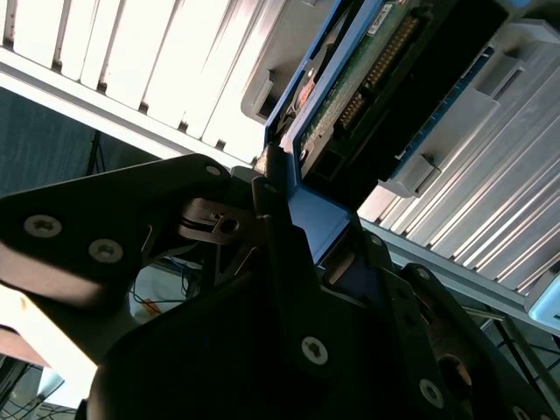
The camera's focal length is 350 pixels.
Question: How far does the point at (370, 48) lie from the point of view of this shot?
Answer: 11.9 cm

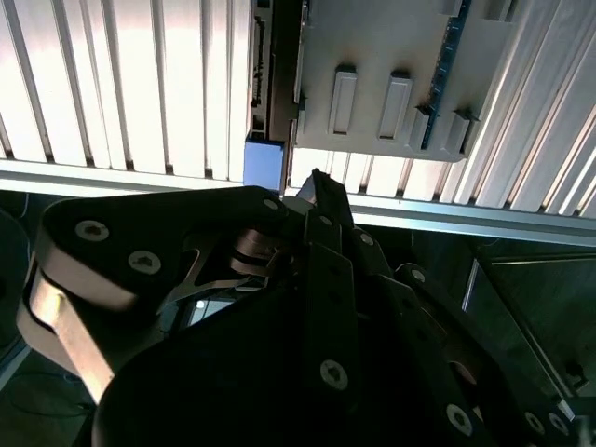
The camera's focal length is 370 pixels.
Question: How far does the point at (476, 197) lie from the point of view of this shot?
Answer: 38.6 cm

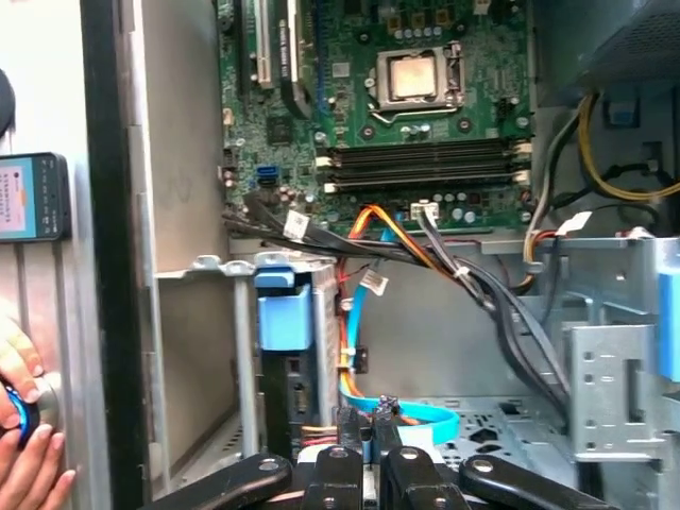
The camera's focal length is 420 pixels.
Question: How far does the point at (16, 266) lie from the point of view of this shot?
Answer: 39.3 cm

